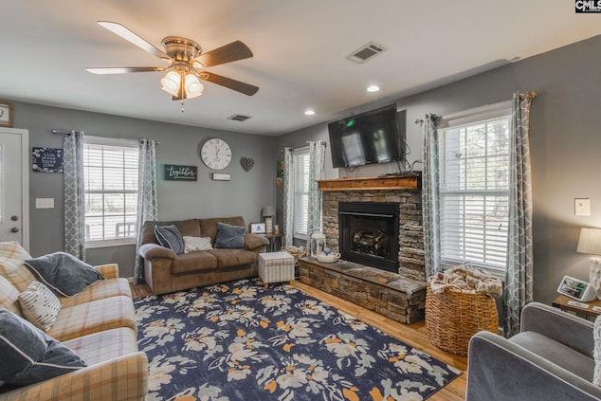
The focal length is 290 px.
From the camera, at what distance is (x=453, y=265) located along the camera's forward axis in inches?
121

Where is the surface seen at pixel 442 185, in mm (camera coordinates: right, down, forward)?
(1519, -162, 3153)

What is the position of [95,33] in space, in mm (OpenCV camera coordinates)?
(-1467, -1192, 2100)

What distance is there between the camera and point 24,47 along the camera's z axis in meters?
2.30

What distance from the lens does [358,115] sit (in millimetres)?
3825

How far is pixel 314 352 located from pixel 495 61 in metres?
2.92

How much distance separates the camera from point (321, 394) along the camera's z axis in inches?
74.6

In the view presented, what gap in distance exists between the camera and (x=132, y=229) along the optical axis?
4445mm

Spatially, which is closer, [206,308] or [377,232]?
[206,308]

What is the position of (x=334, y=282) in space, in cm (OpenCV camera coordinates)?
(43, 104, 373)

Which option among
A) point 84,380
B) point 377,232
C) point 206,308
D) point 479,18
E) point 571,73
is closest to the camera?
point 84,380

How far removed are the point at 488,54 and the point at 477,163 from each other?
98 centimetres

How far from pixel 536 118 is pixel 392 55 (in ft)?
4.35

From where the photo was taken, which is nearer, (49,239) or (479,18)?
(479,18)

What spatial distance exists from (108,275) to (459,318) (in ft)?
10.5

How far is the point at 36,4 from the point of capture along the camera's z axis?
1.77m

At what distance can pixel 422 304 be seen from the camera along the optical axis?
2.97m

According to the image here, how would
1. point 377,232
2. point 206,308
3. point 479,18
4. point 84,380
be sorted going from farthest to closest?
point 377,232
point 206,308
point 479,18
point 84,380

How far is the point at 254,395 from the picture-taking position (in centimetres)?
189

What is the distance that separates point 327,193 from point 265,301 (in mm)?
1879

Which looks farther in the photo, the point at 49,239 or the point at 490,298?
the point at 49,239

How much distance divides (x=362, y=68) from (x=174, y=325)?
3042 millimetres

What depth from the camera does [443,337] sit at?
244cm
